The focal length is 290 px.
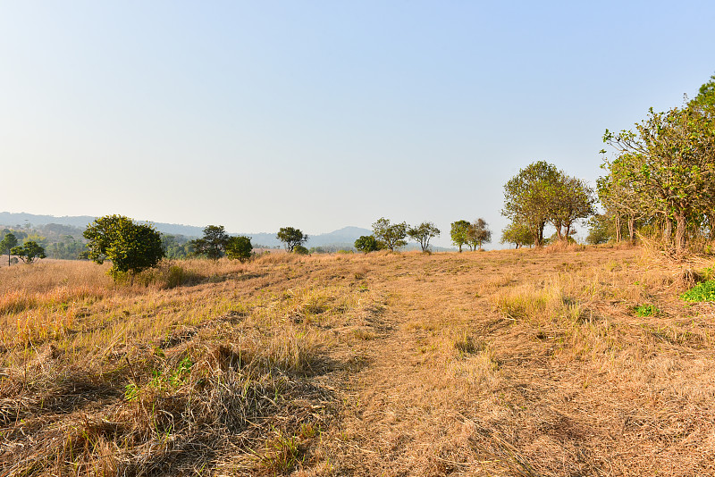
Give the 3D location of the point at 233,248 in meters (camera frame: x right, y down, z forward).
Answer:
(-10.73, 0.89, 25.38)

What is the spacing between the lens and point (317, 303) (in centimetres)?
955

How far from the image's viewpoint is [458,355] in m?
5.36

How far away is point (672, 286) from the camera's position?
25.0 feet

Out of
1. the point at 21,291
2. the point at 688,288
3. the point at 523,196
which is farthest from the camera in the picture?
the point at 523,196

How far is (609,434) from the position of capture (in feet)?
10.4

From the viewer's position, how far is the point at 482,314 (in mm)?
7805

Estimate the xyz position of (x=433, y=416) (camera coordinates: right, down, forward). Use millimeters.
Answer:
(938, 2213, 3633)

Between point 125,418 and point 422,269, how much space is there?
1639 centimetres

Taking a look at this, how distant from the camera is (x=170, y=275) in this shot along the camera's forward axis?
1559cm

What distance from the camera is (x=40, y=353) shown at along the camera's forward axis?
4.95 metres

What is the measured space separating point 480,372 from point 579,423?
4.43ft

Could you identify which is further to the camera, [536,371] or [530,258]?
[530,258]

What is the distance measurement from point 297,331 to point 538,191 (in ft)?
96.4

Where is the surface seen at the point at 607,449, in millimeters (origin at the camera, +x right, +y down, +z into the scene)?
(2519, 2132, 2951)

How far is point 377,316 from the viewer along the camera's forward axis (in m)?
8.38

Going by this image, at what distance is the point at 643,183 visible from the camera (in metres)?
9.51

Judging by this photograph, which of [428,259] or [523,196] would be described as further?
[523,196]

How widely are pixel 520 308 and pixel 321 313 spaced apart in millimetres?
5416

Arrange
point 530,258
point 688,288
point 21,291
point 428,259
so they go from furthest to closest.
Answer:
1. point 428,259
2. point 530,258
3. point 21,291
4. point 688,288

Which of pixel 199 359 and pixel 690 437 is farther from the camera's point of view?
pixel 199 359

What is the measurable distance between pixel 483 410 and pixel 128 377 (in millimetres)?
5098

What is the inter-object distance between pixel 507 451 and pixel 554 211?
31101mm
